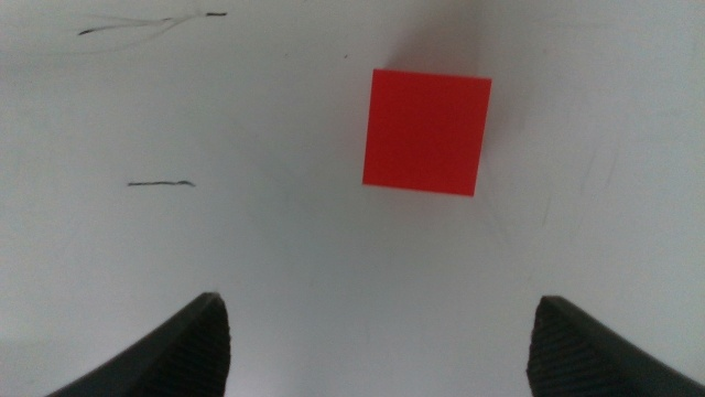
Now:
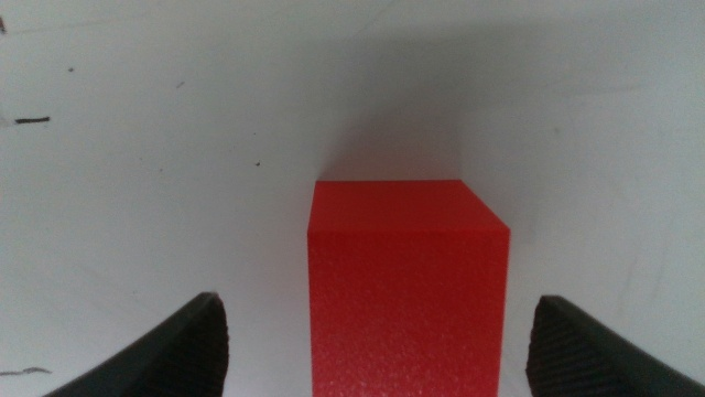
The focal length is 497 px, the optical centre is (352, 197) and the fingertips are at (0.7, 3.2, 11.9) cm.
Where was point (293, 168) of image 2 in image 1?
[368, 60]
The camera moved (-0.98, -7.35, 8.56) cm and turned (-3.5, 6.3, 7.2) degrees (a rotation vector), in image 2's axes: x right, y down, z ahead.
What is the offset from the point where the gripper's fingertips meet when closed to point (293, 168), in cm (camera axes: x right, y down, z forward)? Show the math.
Same point in image 1: (368, 60)
Lens distortion: small
Without the rotation = (368, 60) rotated by (3.5, -6.3, -7.2) degrees = (293, 29)
Shift in y = 29 - 168 = -139 px
Pixels from centre = 29 - 197 = -168 px
Depth = (focal length * move down - pixels from centre * move ahead) / shift = (497 * (-7.35) - (-168) * 8.56) / (-139) = (-3652.95 - (-1438.08)) / (-139) = -2214.87 / (-139) = 15.9 cm
Right of the camera = (x - centre x) * depth / focal length = (293 - 352) * 15.9 / 497 = -1.9 cm
Down from the camera = (y - centre y) * depth / focal length = (168 - 197) * 15.9 / 497 = -0.9 cm
From the fingertips = (right, down, depth) - fingertips = (-1.9, -0.9, 15.9) - (0.7, 3.2, 11.9) = (-2.6, -4.1, 4.0) cm
Between the fingers? no
